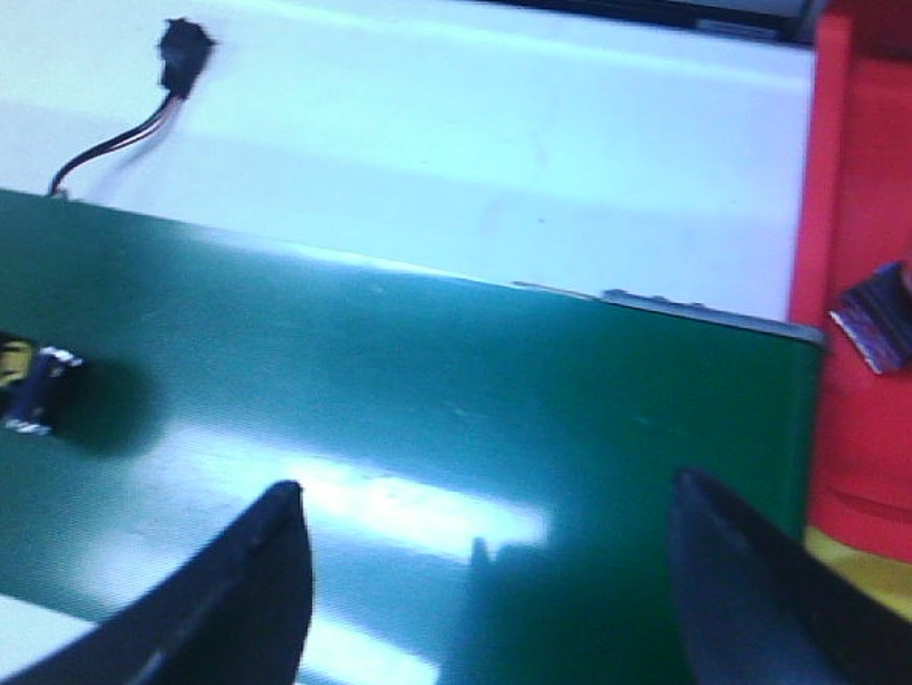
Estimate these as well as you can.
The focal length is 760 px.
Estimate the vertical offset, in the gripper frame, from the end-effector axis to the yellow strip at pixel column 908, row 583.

12.3 cm down

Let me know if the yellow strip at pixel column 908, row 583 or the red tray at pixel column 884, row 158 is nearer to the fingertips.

yellow strip

